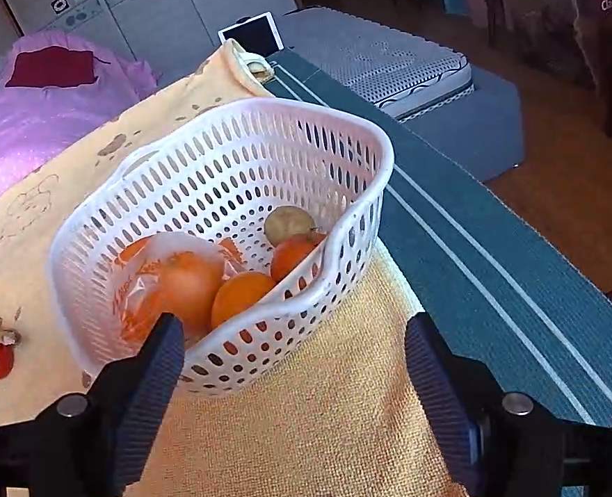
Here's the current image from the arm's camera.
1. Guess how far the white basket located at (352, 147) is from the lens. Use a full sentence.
The estimated depth of the white basket located at (352, 147) from the camera is 21 cm.
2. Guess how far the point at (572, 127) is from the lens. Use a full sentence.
The estimated depth of the point at (572, 127) from the camera is 128 cm.
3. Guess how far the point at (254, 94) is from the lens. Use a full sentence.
The estimated depth of the point at (254, 94) from the camera is 44 cm.
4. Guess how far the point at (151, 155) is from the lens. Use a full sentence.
The estimated depth of the point at (151, 155) from the camera is 26 cm.
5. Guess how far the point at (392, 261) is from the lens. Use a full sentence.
The estimated depth of the point at (392, 261) from the camera is 23 cm.
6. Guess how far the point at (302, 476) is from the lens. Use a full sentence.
The estimated depth of the point at (302, 476) from the camera is 16 cm.
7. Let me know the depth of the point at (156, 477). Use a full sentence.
From the lens, the point at (156, 477) is about 18 cm away.
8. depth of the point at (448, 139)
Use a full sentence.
The photo places the point at (448, 139) at a depth of 117 cm.
